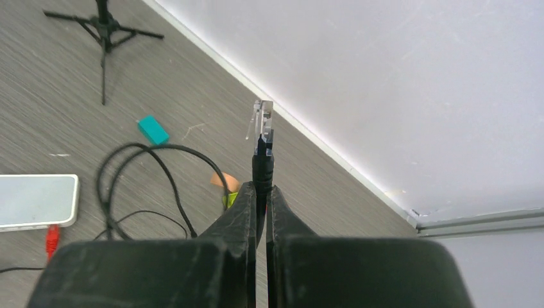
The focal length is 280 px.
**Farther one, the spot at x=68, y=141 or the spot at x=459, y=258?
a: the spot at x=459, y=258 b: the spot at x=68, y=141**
a

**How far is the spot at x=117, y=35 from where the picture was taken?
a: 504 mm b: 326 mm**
a

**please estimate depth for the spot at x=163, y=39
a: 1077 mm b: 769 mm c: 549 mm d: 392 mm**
c

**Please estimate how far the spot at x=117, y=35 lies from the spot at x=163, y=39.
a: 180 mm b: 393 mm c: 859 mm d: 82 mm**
d

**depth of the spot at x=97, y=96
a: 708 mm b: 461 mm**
b

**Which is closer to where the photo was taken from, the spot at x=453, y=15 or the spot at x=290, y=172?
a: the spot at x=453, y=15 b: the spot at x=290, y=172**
a

